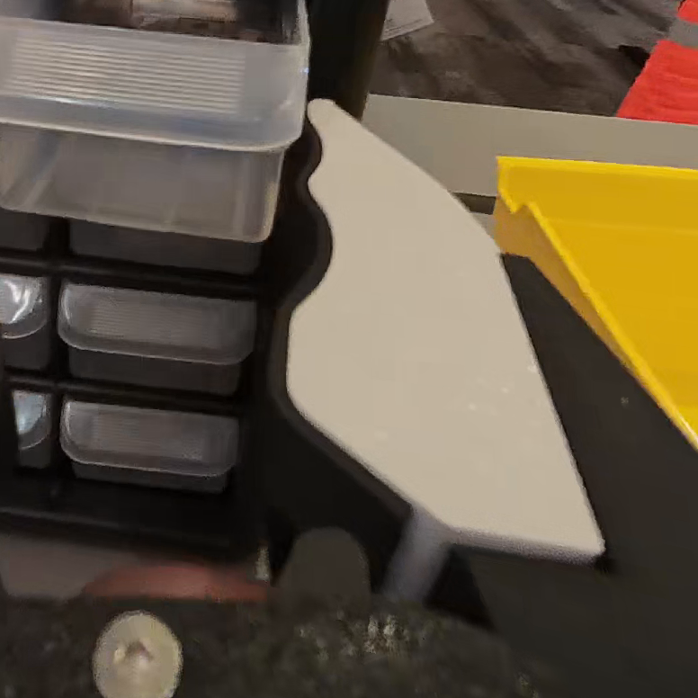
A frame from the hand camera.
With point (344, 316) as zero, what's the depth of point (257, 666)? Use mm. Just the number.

-30

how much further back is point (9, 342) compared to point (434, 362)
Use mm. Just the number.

125

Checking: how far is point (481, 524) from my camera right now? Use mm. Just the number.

73

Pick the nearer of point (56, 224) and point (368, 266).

point (368, 266)

